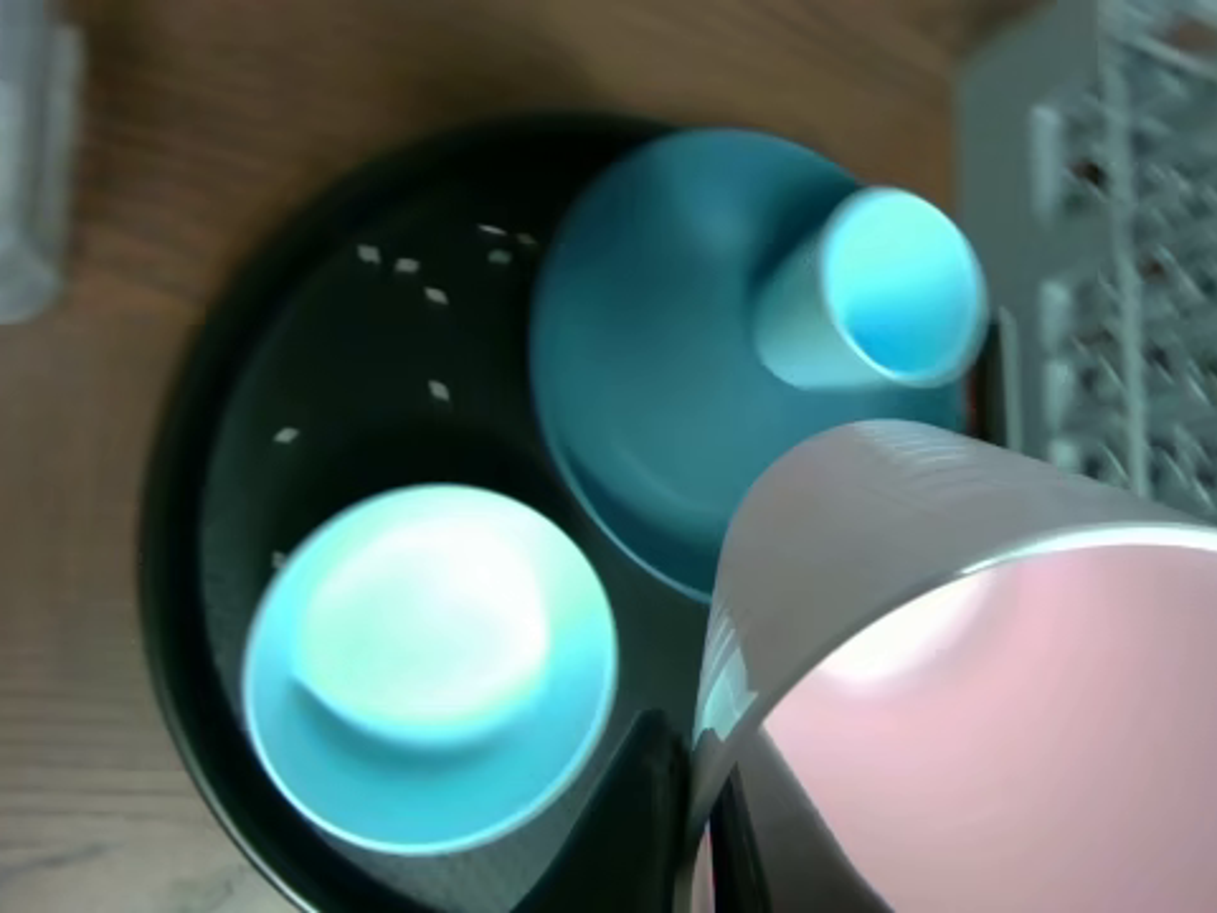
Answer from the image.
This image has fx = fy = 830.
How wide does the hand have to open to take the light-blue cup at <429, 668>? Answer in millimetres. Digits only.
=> 120
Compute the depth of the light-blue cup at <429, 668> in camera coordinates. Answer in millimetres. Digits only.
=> 313
